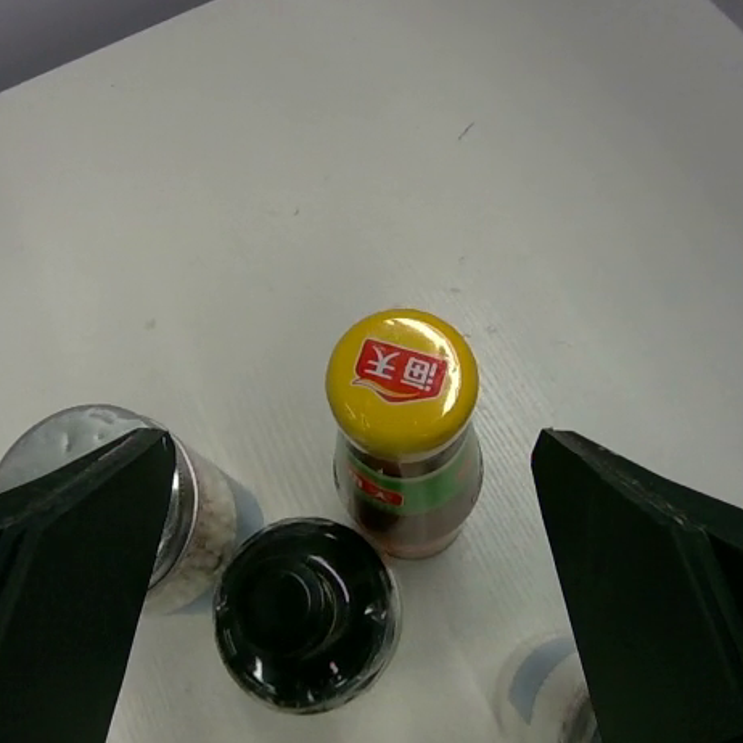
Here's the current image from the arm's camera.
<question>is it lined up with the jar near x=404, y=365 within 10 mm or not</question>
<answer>No.</answer>
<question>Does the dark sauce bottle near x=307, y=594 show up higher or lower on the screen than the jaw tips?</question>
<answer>Lower.</answer>
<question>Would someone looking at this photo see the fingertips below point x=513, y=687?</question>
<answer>No.</answer>
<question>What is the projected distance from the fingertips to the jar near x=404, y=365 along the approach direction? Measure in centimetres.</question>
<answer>0.5 cm.</answer>
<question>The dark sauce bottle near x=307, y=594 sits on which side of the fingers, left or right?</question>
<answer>Left.</answer>
